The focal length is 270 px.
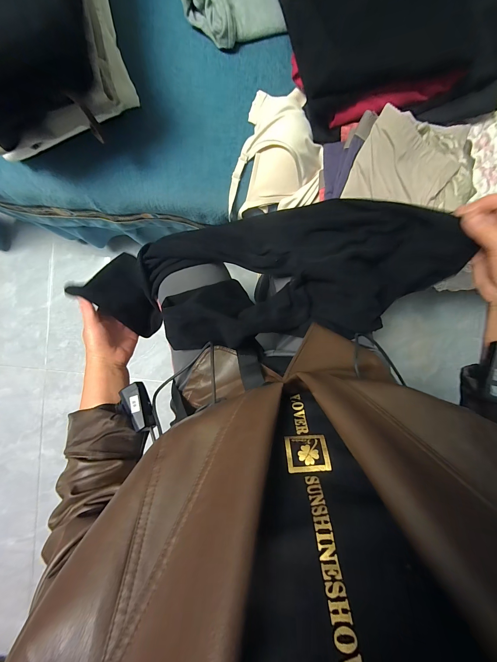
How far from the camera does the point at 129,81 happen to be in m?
0.423

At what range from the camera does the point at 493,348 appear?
11.92 inches

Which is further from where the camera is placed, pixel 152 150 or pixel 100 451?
pixel 152 150

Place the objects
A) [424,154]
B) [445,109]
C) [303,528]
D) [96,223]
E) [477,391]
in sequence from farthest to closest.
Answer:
[96,223] > [445,109] > [424,154] > [477,391] > [303,528]

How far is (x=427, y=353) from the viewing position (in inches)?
35.90

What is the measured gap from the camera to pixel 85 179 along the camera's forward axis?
49.8 cm

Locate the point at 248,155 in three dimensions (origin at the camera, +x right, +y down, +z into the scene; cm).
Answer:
(0.0, -30.8, 46.7)

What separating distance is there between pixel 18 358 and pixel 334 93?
109.4 centimetres

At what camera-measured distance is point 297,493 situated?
0.183 m

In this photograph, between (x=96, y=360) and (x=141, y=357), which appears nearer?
(x=96, y=360)

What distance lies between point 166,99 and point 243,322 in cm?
41.0

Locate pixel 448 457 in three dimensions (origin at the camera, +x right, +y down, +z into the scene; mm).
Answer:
(135, 85, 179)

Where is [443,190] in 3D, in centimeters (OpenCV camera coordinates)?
(30.2, -21.8, 41.1)

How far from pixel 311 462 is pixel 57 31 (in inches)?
20.40

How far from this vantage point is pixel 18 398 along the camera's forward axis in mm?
872

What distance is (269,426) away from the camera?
19.6 cm

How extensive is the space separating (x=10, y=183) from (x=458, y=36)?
793mm

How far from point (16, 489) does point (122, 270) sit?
92.8 cm

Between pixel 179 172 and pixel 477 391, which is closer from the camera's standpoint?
pixel 477 391

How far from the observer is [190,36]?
449 millimetres

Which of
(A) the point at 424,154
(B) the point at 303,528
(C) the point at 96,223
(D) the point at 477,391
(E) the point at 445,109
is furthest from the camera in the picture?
(C) the point at 96,223

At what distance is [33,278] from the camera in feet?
2.870

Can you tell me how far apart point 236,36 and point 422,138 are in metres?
0.346
